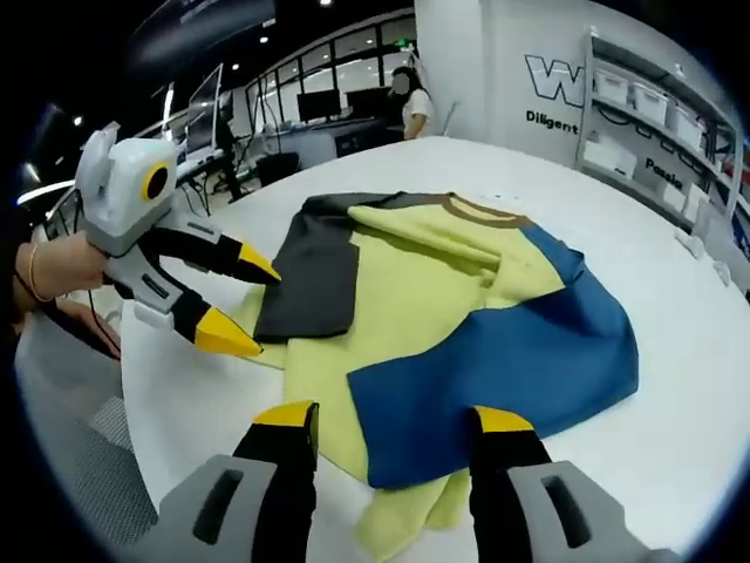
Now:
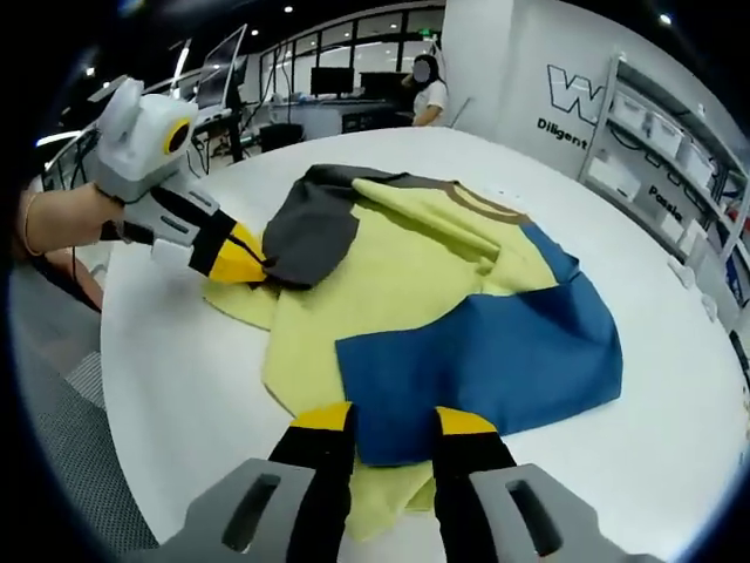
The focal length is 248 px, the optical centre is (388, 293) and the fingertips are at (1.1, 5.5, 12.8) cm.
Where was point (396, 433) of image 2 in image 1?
[408, 455]
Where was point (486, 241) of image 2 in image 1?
[486, 252]
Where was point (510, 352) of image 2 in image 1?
[518, 364]
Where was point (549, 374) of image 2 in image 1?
[560, 380]
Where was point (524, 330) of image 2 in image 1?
[531, 338]
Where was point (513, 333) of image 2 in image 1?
[520, 344]
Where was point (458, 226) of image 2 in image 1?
[457, 241]
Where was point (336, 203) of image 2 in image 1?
[335, 233]
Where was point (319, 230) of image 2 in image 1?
[321, 264]
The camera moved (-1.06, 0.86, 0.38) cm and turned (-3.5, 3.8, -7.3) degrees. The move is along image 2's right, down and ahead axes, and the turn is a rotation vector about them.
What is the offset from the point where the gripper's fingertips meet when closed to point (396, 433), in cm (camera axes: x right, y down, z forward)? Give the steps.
In image 1: (408, 455)
Lens distortion: large, but it mostly cancels out here
With the camera's turn undone = (408, 455) rotated by (3.5, -3.8, 7.3) degrees = (372, 434)
Shift in x = 372 - 396 = -24 px
Pixels from centre = 372 - 388 = -16 px
Depth = (focal length * move right - pixels from centre * move ahead) / shift = (248 * (-1.06) - (-16) * 0.38) / (-24) = (-262.88 - (-6.08)) / (-24) = -256.8 / (-24) = 10.7 cm
Right of the camera ≈ 0.4 cm
Down from the camera ≈ 6.8 cm
From the fingertips = (right, down, depth) - fingertips = (0.4, 6.8, 10.7) - (1.1, 5.5, 12.8) = (-0.7, 1.3, -2.1) cm
Between the fingers? maybe
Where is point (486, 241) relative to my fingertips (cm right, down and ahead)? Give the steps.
In image 1: (486, 252)
Lens distortion: too large to triangulate
Depth by eye ≈ 21.5 cm
Right of the camera ≈ 9.1 cm
Down from the camera ≈ -4.9 cm
From the fingertips = (right, down, depth) - fingertips = (9.1, -4.9, 21.5) - (1.1, 5.5, 12.8) = (8.0, -10.4, 8.7) cm
Between the fingers? no
